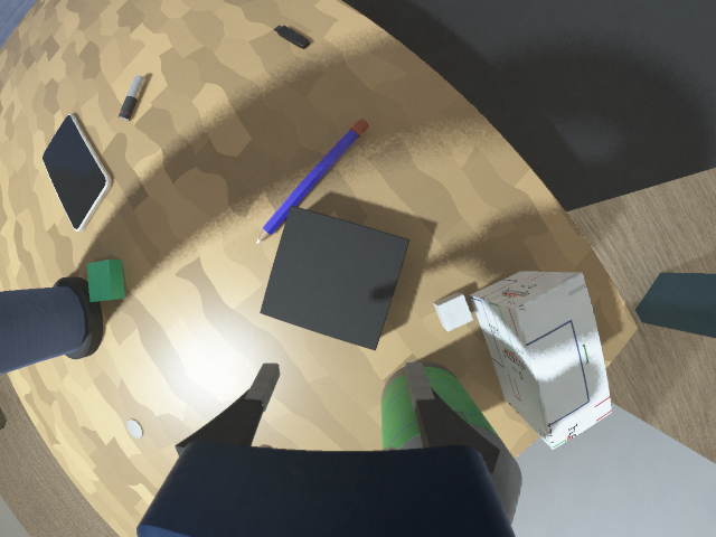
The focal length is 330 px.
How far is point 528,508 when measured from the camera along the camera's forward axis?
41.5 cm

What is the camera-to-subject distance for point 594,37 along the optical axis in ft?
1.050

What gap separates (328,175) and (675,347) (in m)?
1.845

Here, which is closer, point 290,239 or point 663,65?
point 290,239

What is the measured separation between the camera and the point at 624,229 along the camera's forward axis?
108.7 centimetres

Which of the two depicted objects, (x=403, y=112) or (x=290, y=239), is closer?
(x=290, y=239)

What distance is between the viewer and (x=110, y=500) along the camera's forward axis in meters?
0.276

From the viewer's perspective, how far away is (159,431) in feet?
0.881

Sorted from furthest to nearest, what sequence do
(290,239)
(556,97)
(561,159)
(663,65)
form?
(561,159) > (556,97) > (663,65) > (290,239)

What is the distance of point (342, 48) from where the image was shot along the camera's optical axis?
25.7 centimetres

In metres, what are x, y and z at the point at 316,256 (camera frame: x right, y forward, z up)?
(-0.028, 0.223, 0.008)

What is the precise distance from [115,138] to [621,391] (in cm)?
180.2

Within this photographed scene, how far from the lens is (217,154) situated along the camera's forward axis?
26.4 cm

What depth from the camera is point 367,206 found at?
10.10 inches

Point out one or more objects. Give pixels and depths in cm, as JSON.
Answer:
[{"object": "plug", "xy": [292, 37], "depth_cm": 25.2}, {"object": "battery", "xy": [132, 97], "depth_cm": 25.8}, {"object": "block", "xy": [453, 311], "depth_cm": 23.2}, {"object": "pencil", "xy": [313, 178], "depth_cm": 24.9}, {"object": "box", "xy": [333, 276], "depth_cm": 22.2}, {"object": "coin", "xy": [134, 429], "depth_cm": 26.8}]

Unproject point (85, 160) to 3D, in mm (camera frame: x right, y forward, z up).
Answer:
(-301, 265, 119)

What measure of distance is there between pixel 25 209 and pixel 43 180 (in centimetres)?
5.6

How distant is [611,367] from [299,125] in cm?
151.7
